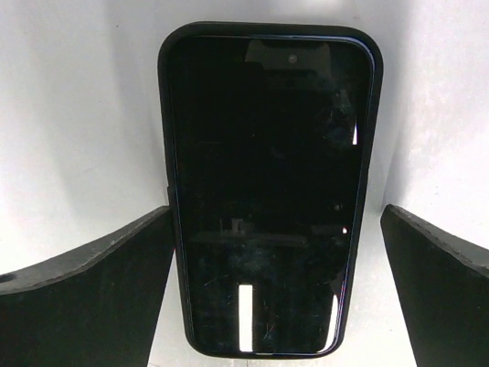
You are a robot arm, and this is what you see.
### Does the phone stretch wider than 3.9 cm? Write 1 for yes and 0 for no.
1

